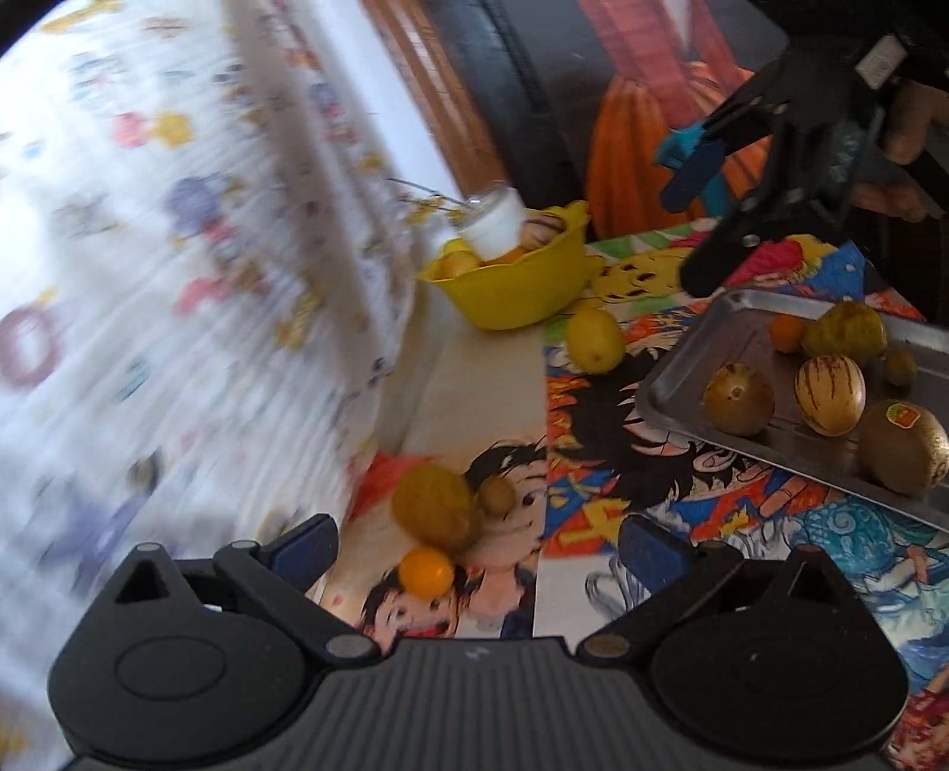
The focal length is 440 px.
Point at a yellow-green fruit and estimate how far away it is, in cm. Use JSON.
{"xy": [594, 335], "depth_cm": 35.4}
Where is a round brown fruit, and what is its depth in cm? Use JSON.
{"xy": [739, 394], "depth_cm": 24.1}
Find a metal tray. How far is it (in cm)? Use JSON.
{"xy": [729, 333], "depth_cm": 34.2}
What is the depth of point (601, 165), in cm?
71.9
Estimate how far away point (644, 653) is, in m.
0.057
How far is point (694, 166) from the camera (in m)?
0.202
